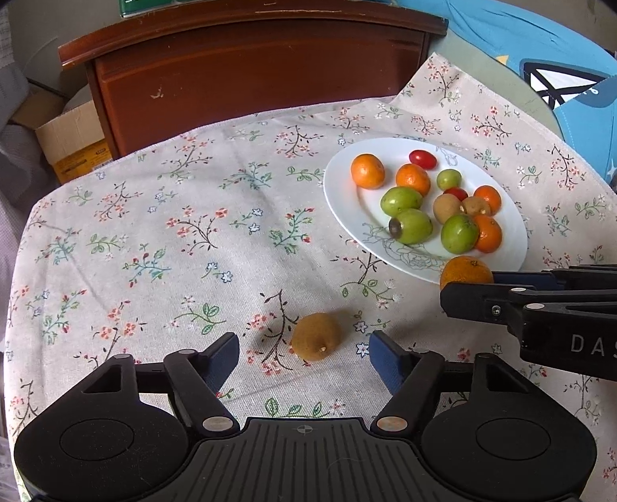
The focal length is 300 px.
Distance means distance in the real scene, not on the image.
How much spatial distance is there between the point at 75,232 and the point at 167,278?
0.132m

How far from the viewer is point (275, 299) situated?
19.1cm

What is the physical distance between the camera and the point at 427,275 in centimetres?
19.5

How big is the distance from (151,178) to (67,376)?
208 millimetres

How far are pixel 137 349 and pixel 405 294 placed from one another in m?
0.187

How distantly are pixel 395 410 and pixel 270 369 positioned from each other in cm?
11.4

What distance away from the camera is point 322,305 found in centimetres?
19.2

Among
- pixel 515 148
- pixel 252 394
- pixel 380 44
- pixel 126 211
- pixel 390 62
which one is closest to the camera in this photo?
pixel 252 394

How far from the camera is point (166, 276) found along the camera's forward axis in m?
0.201

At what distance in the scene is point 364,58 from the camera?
336 mm

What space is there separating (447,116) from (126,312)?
45.5cm

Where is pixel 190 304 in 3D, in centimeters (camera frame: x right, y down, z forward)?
(-8.0, 3.6, 18.8)

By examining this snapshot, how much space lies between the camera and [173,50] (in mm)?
235

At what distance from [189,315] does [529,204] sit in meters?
0.380

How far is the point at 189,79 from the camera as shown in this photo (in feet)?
0.886

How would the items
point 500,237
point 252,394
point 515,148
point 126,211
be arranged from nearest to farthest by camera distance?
point 252,394 < point 500,237 < point 126,211 < point 515,148

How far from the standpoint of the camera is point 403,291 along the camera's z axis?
203 mm

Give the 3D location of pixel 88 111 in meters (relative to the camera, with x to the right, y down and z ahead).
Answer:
(-0.325, -0.214, 0.317)

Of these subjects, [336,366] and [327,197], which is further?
[327,197]

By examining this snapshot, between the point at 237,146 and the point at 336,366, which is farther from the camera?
the point at 237,146

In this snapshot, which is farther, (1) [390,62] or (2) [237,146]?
(1) [390,62]

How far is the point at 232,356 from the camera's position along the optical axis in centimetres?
12.9

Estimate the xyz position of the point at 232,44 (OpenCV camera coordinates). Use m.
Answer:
(-0.081, -0.226, 0.259)
